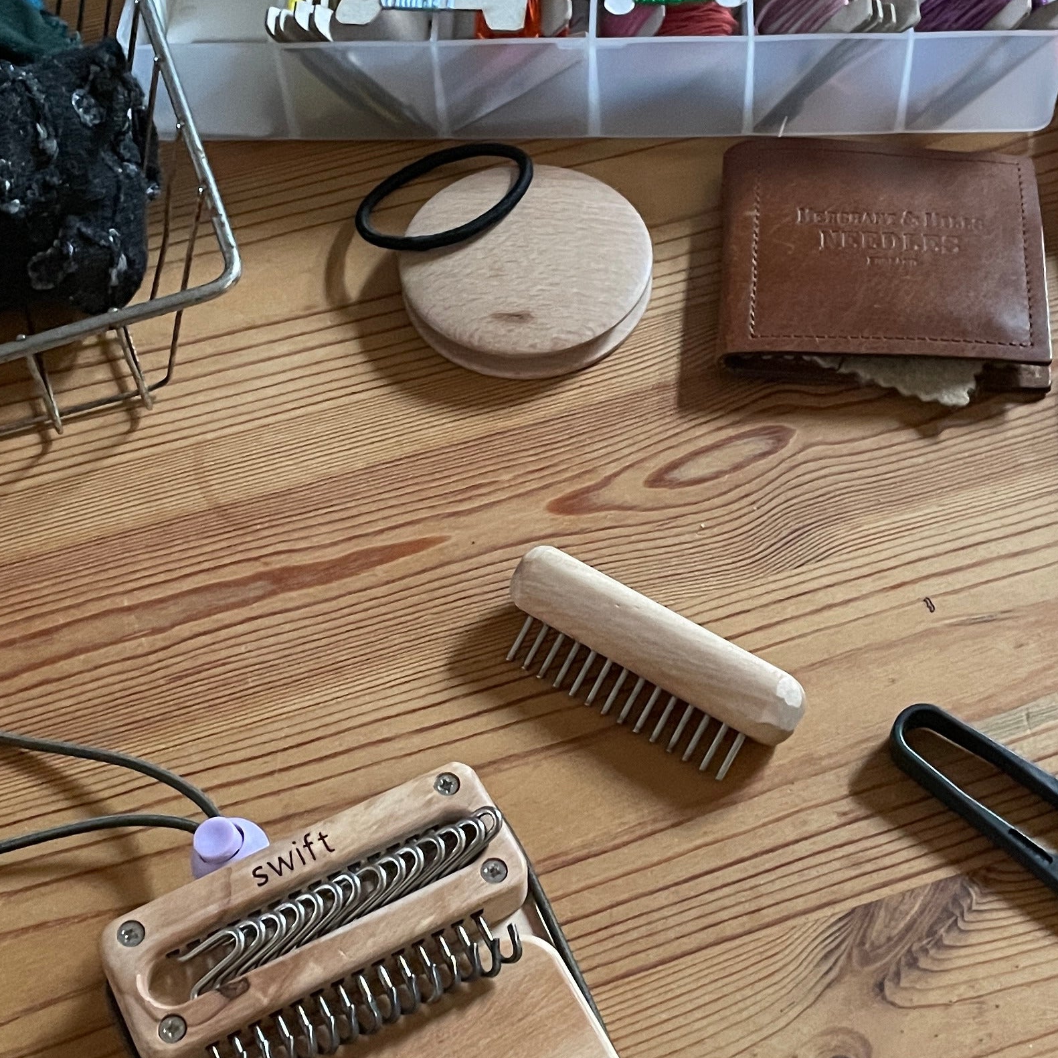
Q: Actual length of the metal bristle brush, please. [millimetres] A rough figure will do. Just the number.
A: 78
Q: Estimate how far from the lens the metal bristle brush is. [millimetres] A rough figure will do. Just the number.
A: 609
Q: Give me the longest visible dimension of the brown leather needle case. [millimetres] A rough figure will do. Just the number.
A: 85
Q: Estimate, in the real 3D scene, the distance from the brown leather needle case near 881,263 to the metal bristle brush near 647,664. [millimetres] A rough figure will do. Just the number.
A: 134
